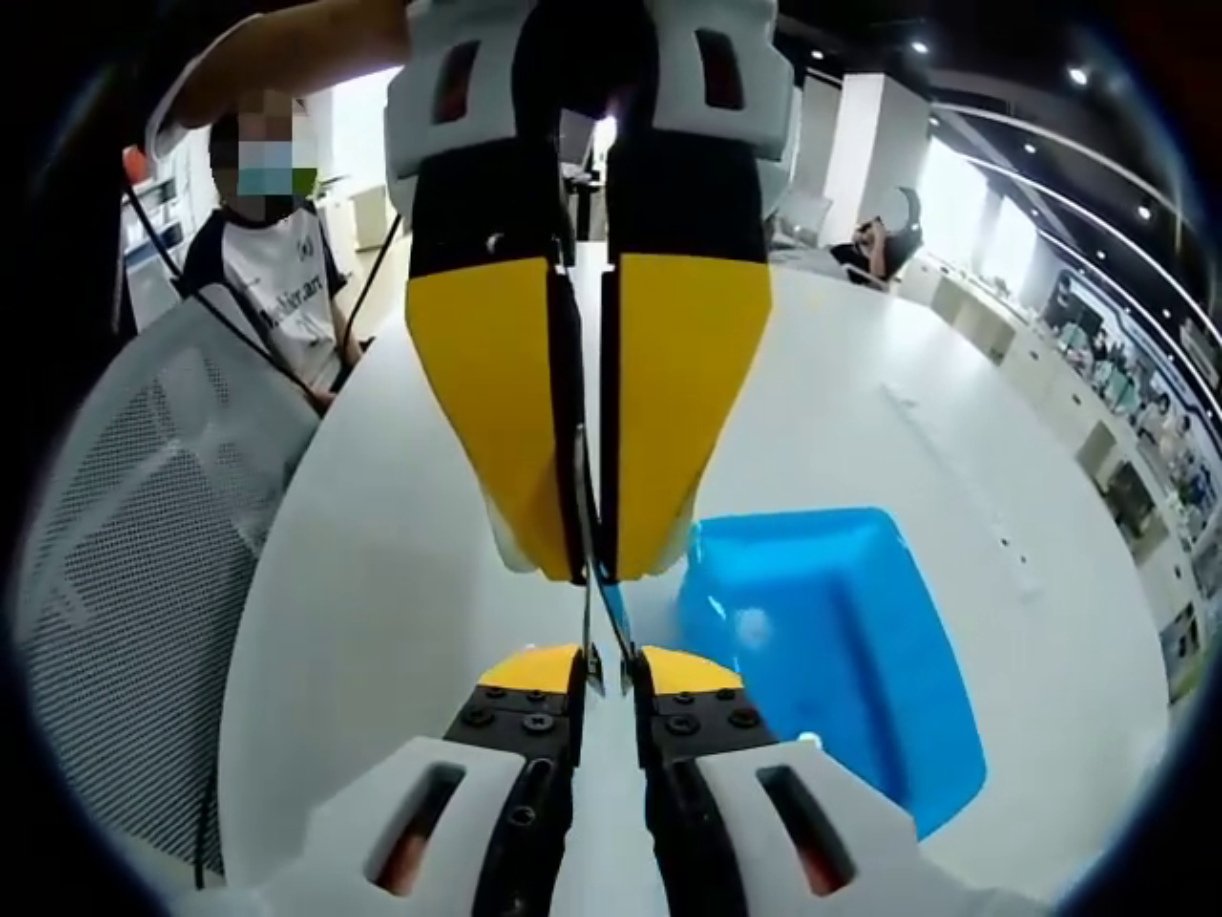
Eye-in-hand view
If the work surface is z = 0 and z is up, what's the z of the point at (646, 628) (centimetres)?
0 centimeters
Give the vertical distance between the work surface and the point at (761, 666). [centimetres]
0 centimeters
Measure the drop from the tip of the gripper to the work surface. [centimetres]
6 centimeters
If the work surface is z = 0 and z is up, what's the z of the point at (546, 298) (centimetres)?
17 centimeters
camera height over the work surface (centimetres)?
19 centimeters
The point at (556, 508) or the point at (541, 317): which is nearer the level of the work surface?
The point at (556, 508)
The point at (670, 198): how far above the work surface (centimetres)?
18 centimeters
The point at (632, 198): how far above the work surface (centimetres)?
18 centimeters
